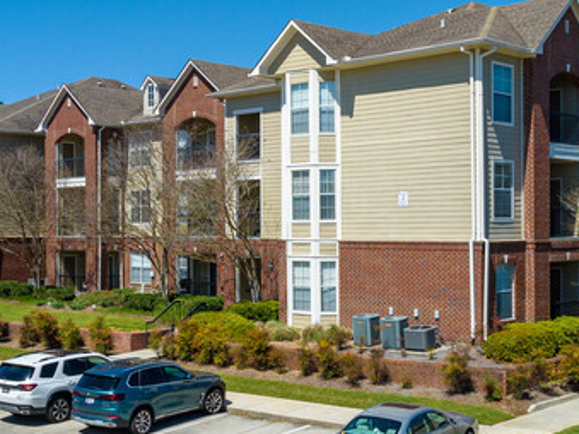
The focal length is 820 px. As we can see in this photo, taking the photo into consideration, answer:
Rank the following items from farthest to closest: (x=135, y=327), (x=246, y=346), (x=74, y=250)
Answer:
(x=74, y=250) > (x=135, y=327) > (x=246, y=346)

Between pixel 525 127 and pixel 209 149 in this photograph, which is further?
pixel 209 149

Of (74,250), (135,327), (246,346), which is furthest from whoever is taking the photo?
(74,250)

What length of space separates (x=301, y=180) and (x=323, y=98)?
3099 millimetres

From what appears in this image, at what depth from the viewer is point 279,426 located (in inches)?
772

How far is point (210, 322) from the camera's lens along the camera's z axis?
2791 cm

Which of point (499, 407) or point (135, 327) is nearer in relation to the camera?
point (499, 407)

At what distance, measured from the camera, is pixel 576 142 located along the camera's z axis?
31.8 metres

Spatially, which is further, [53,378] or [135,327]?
[135,327]

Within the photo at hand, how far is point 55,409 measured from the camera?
64.7ft

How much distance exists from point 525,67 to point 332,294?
1018 cm

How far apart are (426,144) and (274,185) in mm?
8508

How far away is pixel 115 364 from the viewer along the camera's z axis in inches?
767

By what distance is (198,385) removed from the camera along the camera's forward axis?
20.1m

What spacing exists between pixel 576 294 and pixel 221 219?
1391 cm

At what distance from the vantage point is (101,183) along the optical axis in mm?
41869

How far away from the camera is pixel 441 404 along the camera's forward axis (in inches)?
835

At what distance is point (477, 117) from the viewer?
26776 millimetres

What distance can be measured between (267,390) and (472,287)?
7.72 meters

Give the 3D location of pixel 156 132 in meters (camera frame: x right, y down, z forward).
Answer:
(-6.54, -4.15, 40.09)

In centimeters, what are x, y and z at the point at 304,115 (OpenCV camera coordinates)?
(55, -377, 3081)

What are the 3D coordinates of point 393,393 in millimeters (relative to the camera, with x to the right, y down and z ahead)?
(2783, 4763, 22488)

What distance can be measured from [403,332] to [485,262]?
3.39m
